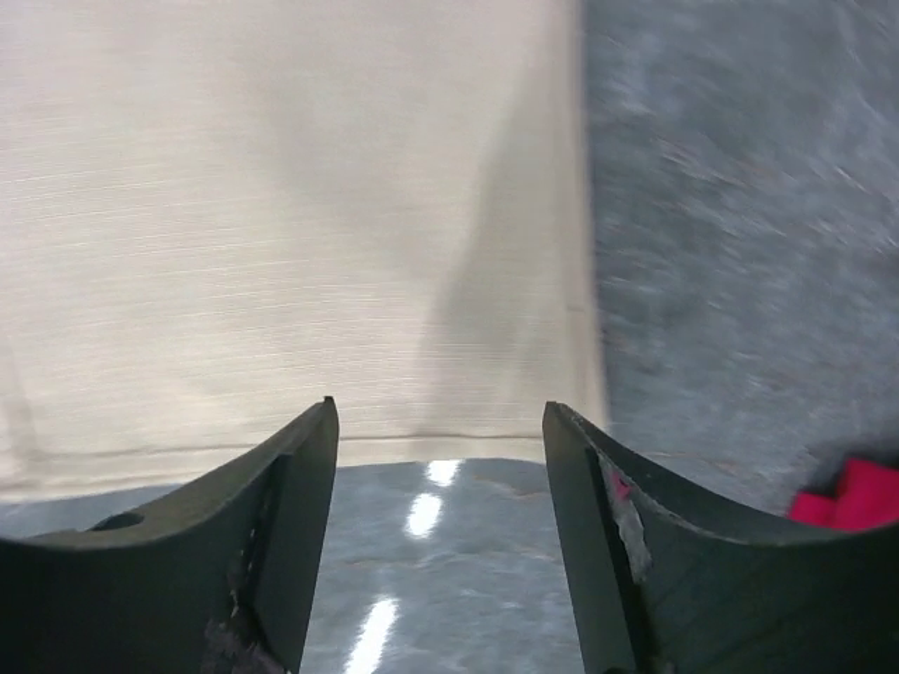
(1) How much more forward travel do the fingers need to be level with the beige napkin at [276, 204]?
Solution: 9.5 cm or so.
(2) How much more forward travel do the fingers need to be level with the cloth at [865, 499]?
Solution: 1.1 cm or so.
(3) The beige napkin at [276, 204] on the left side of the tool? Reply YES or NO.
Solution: YES
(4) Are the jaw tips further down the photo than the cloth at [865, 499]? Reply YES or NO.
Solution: NO.
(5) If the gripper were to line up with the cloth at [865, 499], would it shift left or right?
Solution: For the cloth at [865, 499], it's right.
